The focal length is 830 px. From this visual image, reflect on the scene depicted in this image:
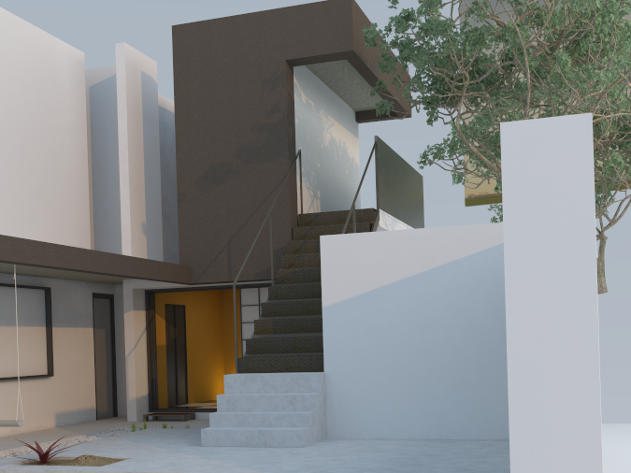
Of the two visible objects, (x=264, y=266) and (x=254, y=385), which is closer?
(x=254, y=385)

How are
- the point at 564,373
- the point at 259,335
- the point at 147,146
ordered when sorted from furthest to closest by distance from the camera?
the point at 147,146 → the point at 259,335 → the point at 564,373

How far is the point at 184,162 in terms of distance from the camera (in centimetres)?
1229

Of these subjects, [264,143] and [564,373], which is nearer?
[564,373]

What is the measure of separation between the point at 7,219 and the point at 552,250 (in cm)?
885

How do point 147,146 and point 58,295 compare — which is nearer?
point 58,295

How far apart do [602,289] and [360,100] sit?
625cm

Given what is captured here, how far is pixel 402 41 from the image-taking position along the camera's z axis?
440 inches

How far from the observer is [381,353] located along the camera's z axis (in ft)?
28.9

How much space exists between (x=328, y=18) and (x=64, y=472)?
723cm

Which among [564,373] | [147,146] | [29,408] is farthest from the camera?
[147,146]

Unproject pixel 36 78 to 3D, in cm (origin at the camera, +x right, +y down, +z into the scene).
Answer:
(-400, -225, 1239)

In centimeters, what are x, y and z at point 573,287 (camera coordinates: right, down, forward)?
(139, 27, 442)

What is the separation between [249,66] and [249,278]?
2979 millimetres

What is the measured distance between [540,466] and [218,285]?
8.72 m

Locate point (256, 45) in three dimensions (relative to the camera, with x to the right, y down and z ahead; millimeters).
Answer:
(-821, -2658, 12098)

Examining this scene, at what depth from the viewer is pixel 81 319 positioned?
41.9ft

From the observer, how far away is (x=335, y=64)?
500 inches

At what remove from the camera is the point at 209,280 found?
11.9 m

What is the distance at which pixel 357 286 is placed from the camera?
899 centimetres

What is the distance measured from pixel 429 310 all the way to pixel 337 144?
5836 millimetres

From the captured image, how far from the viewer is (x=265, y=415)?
8.59m

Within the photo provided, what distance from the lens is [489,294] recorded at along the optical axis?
8.52m
